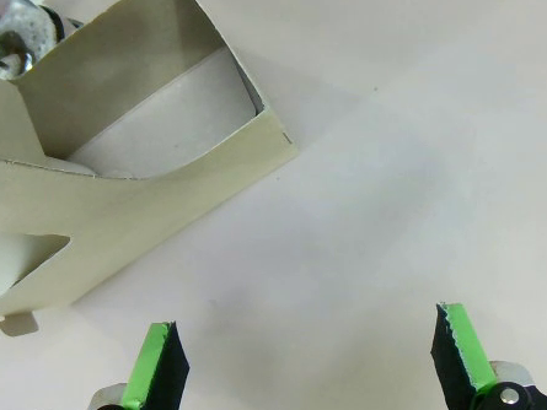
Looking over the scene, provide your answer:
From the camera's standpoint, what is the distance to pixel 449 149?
23.0 cm

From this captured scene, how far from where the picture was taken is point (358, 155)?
0.789 feet

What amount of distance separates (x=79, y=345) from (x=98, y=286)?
44 millimetres

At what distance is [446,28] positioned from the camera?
0.773 ft

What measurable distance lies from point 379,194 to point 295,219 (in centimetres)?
4.8

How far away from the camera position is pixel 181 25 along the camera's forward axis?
0.700ft

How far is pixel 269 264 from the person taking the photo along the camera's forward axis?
245mm

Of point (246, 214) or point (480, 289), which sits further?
point (246, 214)

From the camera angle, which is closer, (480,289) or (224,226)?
(480,289)

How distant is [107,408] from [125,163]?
19.9 cm

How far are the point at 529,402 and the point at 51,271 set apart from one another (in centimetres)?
19.7

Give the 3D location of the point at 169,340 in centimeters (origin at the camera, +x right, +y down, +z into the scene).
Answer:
(-3.1, 4.0, 12.4)

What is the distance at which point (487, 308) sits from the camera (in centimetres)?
21.8

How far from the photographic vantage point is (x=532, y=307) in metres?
0.21

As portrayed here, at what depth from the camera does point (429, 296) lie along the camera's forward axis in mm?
226

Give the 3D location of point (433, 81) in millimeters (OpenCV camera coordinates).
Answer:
(90, -70, 235)

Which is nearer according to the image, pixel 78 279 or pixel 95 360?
pixel 78 279
